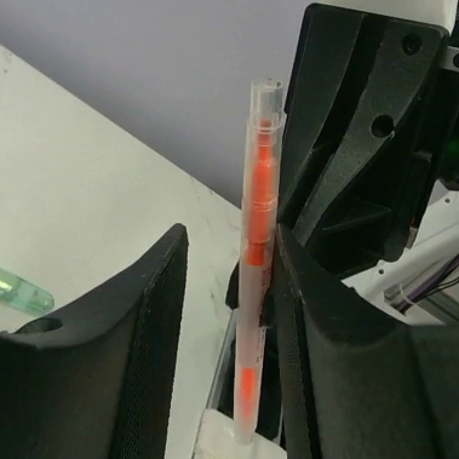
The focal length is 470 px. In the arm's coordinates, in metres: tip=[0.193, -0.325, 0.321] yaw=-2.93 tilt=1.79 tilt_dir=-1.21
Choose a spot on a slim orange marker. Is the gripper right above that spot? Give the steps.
Slim orange marker: pixel (265, 116)
Going straight down, the gripper lands at: (224, 255)
Gap right in the picture ≈ -0.017 m, ignoring height (the point only appears right of the landing spot because of the viewpoint)
Gap up in the picture ≈ -0.003 m
Picture right, in the arm's axes = (cos(yaw), sin(yaw)) = (cos(-2.93), sin(-2.93)) = (-0.978, -0.210)
Picture up, in the arm's axes = (-sin(yaw), cos(yaw)) = (0.210, -0.978)
Move = gap right × picture right + gap up × picture up = -0.017 × (-0.978, -0.210) + (-0.003) × (0.210, -0.978) = (0.016, 0.007) m
Target = tip + move = (0.193, -0.325) + (0.016, 0.007) = (0.209, -0.318) m
Length of the move = √(0.016² + 0.007²) = 0.017 m
Lined up (within 0.02 m)? 0.017 < 0.02, so yes
